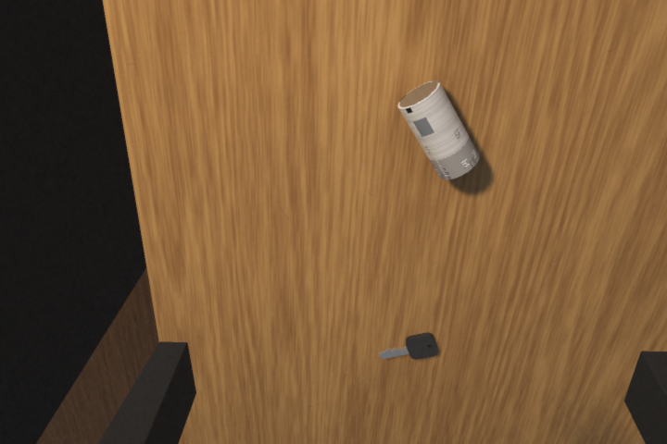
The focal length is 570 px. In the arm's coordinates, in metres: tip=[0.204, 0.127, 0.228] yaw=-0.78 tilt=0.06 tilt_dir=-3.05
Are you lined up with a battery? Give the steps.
Battery: at (439, 130)
Spot straight below the gripper: (405, 49)
Gap right in the picture ≈ 0.020 m
Gap up in the picture ≈ -0.036 m
Picture right, in the arm's axes = (cos(yaw), sin(yaw)) = (cos(-0.78), sin(-0.78)) = (0.711, -0.703)
Picture up, in the arm's axes = (-sin(yaw), cos(yaw)) = (0.703, 0.711)
Move = gap right * picture right + gap up * picture up = 0.020 * (0.711, -0.703) + (-0.036) * (0.703, 0.711) = (-0.011, -0.040) m
New position = tip + move = (0.204, 0.127) + (-0.011, -0.040) = (0.193, 0.087) m
Distance to move = sqrt((-0.011)^2 + (-0.040)^2) = 0.041 m
Lined up (within 0.02 m)? 0.041 >= 0.02, so no
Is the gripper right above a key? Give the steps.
Key: at (414, 348)
Spot straight below the gripper: (405, 49)
Gap right in the picture ≈ 0.019 m
Gap up in the picture ≈ -0.219 m
Picture right, in the arm's axes = (cos(yaw), sin(yaw)) = (cos(-0.78), sin(-0.78)) = (0.711, -0.703)
Picture up, in the arm's axes = (-sin(yaw), cos(yaw)) = (0.703, 0.711)
Move = gap right * picture right + gap up * picture up = 0.019 * (0.711, -0.703) + (-0.219) * (0.703, 0.711) = (-0.140, -0.169) m
New position = tip + move = (0.204, 0.127) + (-0.140, -0.169) = (0.064, -0.042) m
Distance to move = sqrt((-0.140)^2 + (-0.169)^2) = 0.219 m
Lined up (within 0.02 m)? 0.219 >= 0.02, so no
